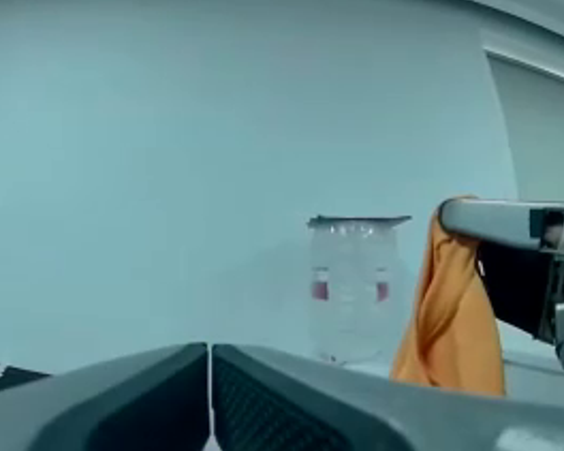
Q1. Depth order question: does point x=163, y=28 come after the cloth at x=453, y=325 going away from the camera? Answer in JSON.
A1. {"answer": true}

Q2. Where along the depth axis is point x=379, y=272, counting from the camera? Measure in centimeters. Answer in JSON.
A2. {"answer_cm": 100.3}

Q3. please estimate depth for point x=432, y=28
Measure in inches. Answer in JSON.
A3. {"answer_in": 62.2}

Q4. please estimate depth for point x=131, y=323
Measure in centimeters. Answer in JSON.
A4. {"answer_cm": 110.6}

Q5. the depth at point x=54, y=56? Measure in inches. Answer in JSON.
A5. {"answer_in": 43.8}

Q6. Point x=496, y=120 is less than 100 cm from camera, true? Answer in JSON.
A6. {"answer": false}

